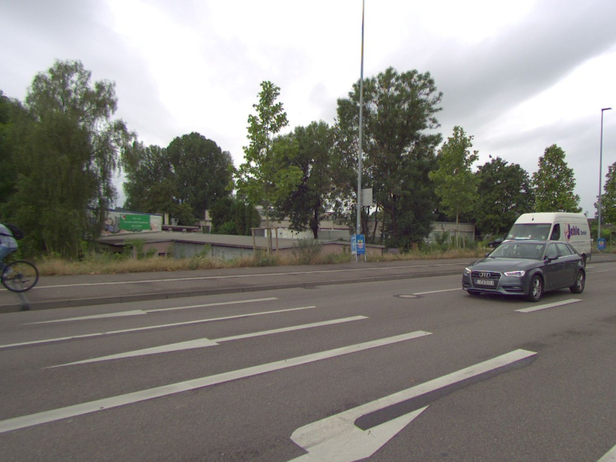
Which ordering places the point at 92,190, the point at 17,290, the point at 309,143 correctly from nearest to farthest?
1. the point at 17,290
2. the point at 92,190
3. the point at 309,143

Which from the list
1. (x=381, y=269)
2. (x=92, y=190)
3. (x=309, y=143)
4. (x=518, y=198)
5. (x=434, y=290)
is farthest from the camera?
(x=518, y=198)

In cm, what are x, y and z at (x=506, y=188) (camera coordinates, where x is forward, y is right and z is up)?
(7785, 3622, 754)

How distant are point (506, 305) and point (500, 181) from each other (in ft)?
246

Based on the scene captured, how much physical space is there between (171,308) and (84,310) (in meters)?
1.61

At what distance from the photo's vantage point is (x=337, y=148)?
42922 millimetres

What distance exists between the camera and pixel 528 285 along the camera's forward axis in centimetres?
961

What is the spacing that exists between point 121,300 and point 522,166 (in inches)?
3167

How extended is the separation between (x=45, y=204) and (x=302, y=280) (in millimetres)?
30005

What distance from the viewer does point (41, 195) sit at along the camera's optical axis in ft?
117

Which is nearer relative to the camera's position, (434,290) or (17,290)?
(17,290)

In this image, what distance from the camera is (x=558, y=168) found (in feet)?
108

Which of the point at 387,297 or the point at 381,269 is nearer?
the point at 387,297

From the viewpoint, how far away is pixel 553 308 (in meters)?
8.78

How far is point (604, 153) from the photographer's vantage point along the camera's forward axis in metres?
36.6

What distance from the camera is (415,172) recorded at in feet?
127

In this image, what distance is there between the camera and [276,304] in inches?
373

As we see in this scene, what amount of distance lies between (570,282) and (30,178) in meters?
36.5

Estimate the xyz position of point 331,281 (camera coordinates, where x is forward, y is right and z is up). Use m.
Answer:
(13.40, 0.75, -1.49)

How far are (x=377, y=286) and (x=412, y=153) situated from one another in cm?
3199

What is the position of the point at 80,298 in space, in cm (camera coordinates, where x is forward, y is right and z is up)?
(940, -475, -135)

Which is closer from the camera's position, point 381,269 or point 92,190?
point 381,269

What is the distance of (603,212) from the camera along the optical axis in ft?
120
